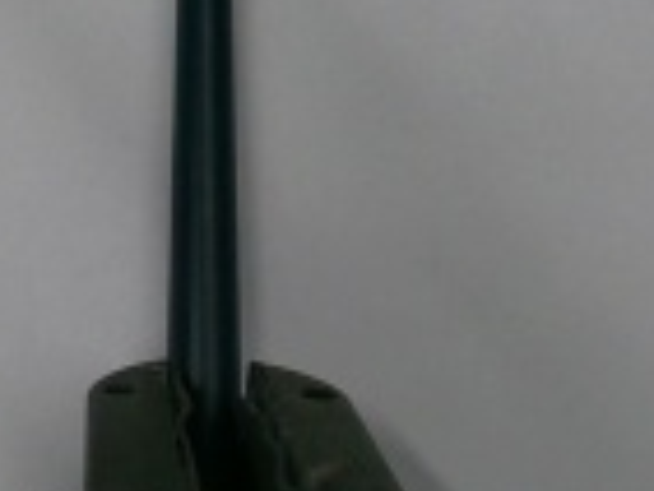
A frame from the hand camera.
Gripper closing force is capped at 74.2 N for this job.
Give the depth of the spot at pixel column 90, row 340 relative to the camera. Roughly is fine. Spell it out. eleven centimetres
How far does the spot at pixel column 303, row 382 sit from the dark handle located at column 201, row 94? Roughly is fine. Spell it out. four centimetres
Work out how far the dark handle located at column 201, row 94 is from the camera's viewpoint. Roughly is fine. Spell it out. twelve centimetres
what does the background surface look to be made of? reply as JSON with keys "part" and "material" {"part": "background surface", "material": "possibly fabric or another smooth matte material"}
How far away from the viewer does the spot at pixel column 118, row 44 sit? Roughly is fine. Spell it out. twelve centimetres
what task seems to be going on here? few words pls gripping a dark rod or handle
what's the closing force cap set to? The closing force cap is 74.2 N.
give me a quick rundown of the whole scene Two dark gripper fingers come up from the bottom of the frame, either side of a dark, slim rod that runs up and out of the top. The background is a plain, pale grey surface with nothing else on it. The image is dim and a bit blurry.
